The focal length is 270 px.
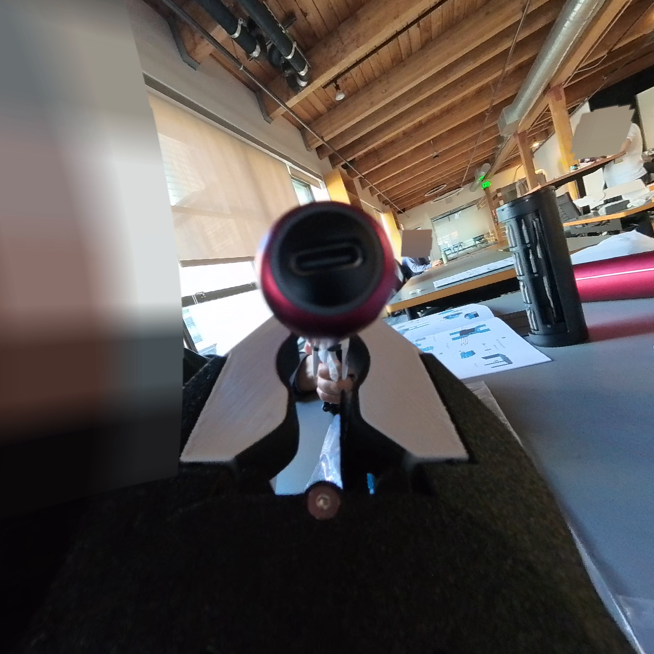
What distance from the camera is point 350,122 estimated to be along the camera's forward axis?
417.1cm

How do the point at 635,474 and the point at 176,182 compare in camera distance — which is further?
the point at 176,182

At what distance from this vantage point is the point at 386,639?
3.7 centimetres

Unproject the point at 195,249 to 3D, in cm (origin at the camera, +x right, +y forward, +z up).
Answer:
(-98.8, 206.5, 58.6)

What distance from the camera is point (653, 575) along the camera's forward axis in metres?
0.116

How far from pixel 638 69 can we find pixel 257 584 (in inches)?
346.46

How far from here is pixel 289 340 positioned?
0.102 metres

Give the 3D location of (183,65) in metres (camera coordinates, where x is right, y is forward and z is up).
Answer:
(-1.232, 2.354, 2.243)

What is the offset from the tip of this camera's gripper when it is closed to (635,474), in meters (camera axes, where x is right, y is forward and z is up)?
(0.177, 0.005, -0.099)

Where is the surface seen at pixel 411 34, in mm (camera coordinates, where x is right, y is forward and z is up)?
(1031, 3355, 3576)

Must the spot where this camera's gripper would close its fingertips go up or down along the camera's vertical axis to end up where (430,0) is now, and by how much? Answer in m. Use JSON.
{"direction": "up", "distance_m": 3.128}

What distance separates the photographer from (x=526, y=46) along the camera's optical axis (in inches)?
159.19

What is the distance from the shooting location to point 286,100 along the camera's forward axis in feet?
10.834

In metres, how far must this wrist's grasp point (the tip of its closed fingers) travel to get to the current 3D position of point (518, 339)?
0.358

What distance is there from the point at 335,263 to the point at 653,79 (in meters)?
8.809

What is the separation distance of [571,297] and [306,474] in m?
0.351

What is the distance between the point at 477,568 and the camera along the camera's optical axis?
43 millimetres

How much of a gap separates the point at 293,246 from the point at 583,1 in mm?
5263

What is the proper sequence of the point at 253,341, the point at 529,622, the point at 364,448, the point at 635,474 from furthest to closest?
the point at 635,474 → the point at 253,341 → the point at 364,448 → the point at 529,622

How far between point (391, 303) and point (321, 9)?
11.046ft

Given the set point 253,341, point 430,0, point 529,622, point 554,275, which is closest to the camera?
point 529,622

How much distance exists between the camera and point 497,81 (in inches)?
185.44

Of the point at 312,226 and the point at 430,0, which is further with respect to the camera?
the point at 430,0

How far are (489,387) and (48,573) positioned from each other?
37.5 cm

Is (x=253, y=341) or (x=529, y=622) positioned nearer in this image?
(x=529, y=622)

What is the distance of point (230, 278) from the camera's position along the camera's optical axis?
2609mm

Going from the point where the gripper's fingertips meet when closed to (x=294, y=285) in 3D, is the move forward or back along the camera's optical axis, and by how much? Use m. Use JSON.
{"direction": "back", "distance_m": 0.105}
